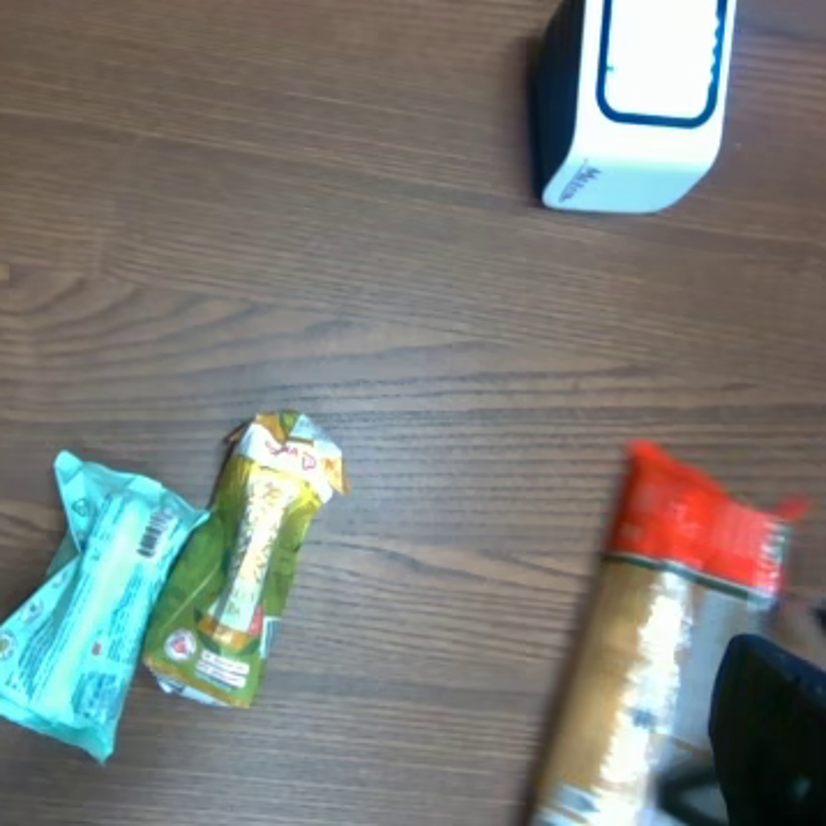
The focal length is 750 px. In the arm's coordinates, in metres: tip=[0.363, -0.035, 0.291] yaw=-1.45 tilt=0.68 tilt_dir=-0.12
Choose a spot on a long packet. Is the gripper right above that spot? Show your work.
Long packet: pixel (220, 607)
Spot straight below the gripper: (199, 596)
Offset right in the picture ≈ 0.010 m
Offset up in the picture ≈ -0.004 m
Picture right, in the arm's axes = (cos(yaw), sin(yaw)) = (cos(-1.45), sin(-1.45)) = (0.121, -0.993)
Picture up, in the arm's axes = (-sin(yaw), cos(yaw)) = (0.993, 0.121)
Move = offset right × picture right + offset up × picture up = 0.010 × (0.121, -0.993) + (-0.004) × (0.993, 0.121) = (-0.003, -0.010) m
New position = tip + move = (0.363, -0.035) + (-0.003, -0.010) = (0.360, -0.045) m
Length of the move = √((-0.003)² + (-0.010)²) = 0.010 m
Lined up (within 0.02 m)? 0.010 < 0.02, so yes
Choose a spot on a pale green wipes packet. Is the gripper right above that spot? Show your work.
Pale green wipes packet: pixel (51, 672)
Spot straight below the gripper: (199, 596)
Offset right in the picture ≈ -0.065 m
Offset up in the picture ≈ -0.033 m
Picture right, in the arm's axes = (cos(yaw), sin(yaw)) = (cos(-1.45), sin(-1.45)) = (0.121, -0.993)
Picture up, in the arm's axes = (-sin(yaw), cos(yaw)) = (0.993, 0.121)
Move = offset right × picture right + offset up × picture up = -0.065 × (0.121, -0.993) + (-0.033) × (0.993, 0.121) = (-0.041, 0.061) m
New position = tip + move = (0.363, -0.035) + (-0.041, 0.061) = (0.322, 0.026) m
Length of the move = √((-0.041)² + 0.061²) = 0.073 m
Lined up (within 0.02 m)? 0.073 ≥ 0.02, so no
